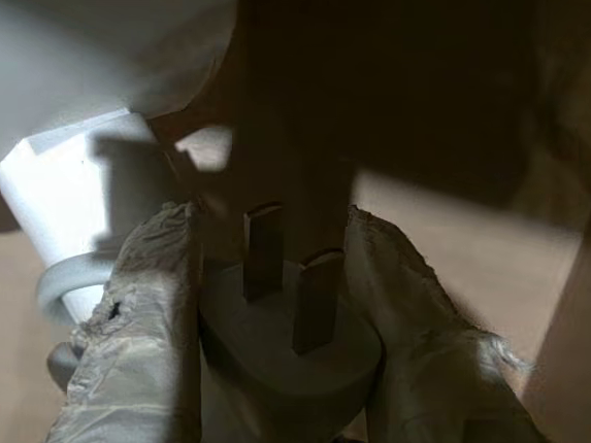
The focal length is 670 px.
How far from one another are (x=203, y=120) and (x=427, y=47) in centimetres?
9.0

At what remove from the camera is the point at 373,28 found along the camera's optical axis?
0.263m

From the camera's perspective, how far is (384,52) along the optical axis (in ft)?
0.867

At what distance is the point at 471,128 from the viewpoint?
273mm

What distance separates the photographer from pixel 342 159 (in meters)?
0.264

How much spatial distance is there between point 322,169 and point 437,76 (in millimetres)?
57

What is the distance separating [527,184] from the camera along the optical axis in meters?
0.280

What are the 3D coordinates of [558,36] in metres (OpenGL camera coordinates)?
(0.100, 0.071, -0.275)

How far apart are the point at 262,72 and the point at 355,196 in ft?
0.196

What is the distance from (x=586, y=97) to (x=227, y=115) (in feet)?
0.467

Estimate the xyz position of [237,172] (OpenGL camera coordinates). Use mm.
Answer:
(-23, 19, -257)

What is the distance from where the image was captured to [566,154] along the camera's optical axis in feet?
0.923

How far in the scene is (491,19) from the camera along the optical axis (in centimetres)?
27.0

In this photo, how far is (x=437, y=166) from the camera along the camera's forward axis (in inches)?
10.72

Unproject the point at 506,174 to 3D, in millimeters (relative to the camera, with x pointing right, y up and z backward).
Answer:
(83, 18, -278)

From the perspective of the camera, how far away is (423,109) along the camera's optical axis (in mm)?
269
